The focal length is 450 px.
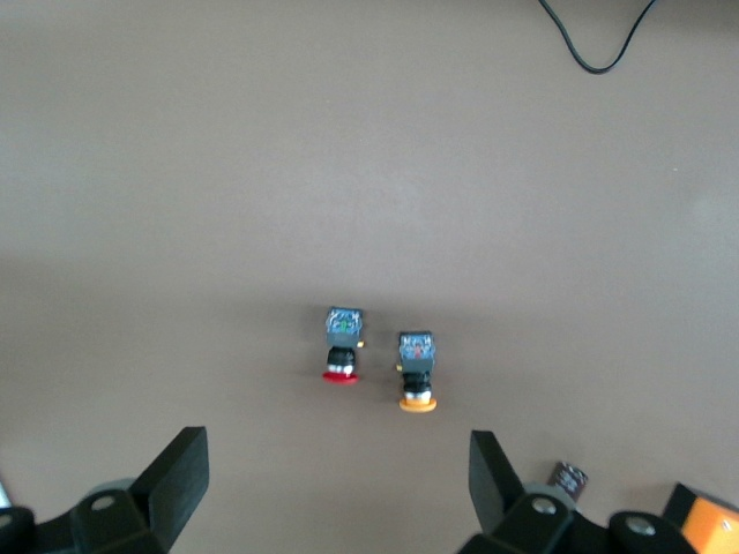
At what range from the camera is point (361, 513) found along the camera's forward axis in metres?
0.503

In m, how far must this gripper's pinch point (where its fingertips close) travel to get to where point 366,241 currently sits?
0.330

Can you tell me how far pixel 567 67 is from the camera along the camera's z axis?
0.459 metres

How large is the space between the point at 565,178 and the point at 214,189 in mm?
373

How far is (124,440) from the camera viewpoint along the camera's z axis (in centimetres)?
50.3

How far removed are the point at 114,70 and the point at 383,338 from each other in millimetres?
405

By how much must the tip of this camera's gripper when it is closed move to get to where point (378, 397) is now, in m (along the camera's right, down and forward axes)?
(0.017, 0.071, 0.328)

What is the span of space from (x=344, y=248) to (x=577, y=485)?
350 mm

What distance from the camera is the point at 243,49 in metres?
0.465

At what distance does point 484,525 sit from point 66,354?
52.6 cm

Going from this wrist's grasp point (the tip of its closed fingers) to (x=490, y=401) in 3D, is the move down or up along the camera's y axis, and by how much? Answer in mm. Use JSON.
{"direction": "down", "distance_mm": 74}

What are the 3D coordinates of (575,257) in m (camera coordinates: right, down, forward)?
(0.216, -0.022, 0.474)

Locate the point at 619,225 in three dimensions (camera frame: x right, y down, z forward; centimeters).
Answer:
(26.2, -5.6, 47.0)

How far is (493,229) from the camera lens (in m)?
0.474

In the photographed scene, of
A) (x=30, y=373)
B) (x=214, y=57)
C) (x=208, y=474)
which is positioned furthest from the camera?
(x=30, y=373)

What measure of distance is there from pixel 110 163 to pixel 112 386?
24.6 centimetres

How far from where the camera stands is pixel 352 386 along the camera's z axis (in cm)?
49.2

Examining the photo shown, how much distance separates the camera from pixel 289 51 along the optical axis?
0.464 meters

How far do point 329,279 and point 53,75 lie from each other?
0.366 m

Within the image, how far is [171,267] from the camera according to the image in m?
0.486

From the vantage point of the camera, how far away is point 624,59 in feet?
1.501

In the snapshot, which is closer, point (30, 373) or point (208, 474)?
point (208, 474)

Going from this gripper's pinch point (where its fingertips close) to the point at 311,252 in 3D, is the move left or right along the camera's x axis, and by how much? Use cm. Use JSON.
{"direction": "left", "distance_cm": 5.5}

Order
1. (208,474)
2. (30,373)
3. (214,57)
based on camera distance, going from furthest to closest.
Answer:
(30,373) > (214,57) > (208,474)

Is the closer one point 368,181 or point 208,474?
point 208,474

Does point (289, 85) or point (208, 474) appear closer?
point (208, 474)

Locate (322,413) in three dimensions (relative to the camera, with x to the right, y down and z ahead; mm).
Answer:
(-55, 150, 495)
